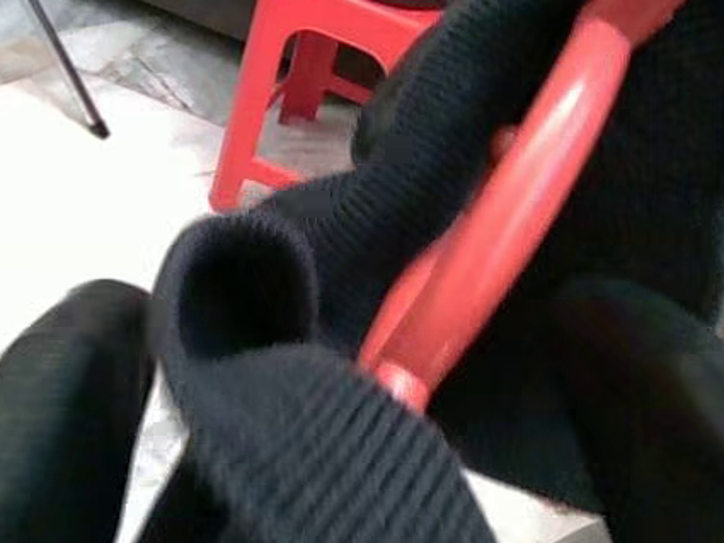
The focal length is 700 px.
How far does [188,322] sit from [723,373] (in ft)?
0.180

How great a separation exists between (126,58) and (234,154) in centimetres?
46.6

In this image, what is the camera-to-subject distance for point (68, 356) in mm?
69

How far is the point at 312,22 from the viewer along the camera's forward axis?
0.952 meters

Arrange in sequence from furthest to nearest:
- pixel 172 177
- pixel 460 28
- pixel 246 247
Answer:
pixel 172 177 > pixel 460 28 > pixel 246 247

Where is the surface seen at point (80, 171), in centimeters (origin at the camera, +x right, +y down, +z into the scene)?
(-47.6, -17.0, 113.2)

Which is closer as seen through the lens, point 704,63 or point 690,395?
point 690,395

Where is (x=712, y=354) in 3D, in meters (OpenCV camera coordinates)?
(0.036, 0.009, 0.074)

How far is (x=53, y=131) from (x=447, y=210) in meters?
1.225

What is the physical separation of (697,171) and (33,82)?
1.370 m

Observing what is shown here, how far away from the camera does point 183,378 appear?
6.5cm

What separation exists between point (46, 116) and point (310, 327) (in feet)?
4.180

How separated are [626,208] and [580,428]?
0.041 metres

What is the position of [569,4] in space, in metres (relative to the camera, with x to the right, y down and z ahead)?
(0.031, -0.040, 0.105)

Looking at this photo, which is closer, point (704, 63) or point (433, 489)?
point (433, 489)

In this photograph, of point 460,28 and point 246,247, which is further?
point 460,28

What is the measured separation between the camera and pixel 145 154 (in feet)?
3.911

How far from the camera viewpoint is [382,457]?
0.214 feet

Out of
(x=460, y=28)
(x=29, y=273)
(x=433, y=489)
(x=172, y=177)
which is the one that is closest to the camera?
(x=433, y=489)

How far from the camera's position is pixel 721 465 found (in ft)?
0.212

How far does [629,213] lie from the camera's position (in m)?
0.114

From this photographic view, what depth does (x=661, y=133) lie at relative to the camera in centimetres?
10.8

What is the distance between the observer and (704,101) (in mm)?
104
